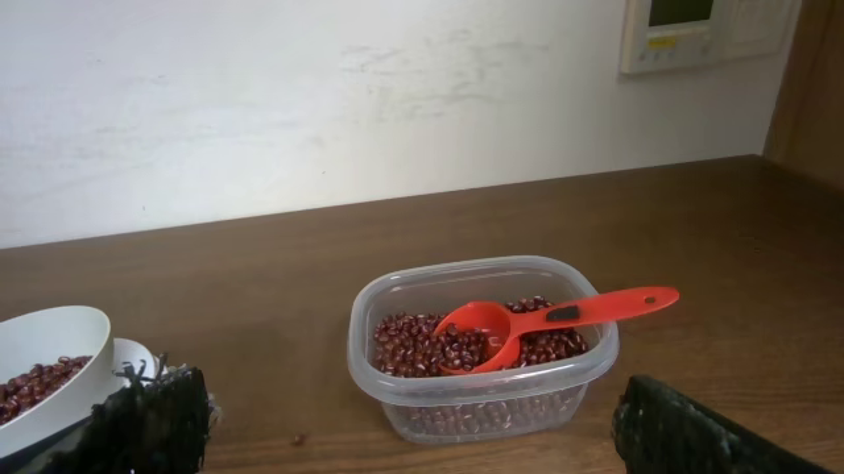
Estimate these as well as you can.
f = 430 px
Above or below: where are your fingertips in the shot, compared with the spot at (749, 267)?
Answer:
In the shot, the fingertips are below the spot at (749, 267).
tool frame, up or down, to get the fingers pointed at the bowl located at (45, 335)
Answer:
For pointing at the bowl located at (45, 335), the required vertical shift in the gripper's own frame is down.
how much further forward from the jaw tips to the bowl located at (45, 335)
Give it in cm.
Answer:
Approx. 17.3 centimeters.
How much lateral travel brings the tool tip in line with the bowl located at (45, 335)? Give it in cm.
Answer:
Close to 26.8 centimeters to the left.
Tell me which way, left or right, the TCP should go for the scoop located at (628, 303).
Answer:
It's right for the scoop located at (628, 303).
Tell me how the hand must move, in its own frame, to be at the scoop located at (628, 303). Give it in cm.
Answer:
Go 12.2 centimeters to the right, 6.9 centimeters down and 14.0 centimeters forward.
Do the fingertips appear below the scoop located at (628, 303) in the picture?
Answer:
Yes.
